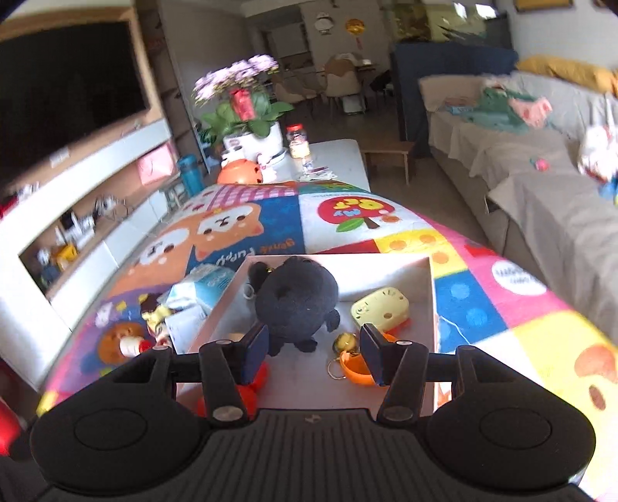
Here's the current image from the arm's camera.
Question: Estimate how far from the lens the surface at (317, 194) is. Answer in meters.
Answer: 0.544 meters

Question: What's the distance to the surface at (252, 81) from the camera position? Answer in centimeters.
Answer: 100.0 centimeters

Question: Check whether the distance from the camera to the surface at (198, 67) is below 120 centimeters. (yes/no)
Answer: no

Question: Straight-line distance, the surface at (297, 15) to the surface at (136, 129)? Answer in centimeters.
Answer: 424.3 centimeters

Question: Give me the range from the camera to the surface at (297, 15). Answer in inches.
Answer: 154.3 inches

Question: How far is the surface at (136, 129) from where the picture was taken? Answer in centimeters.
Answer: 180.2 centimeters

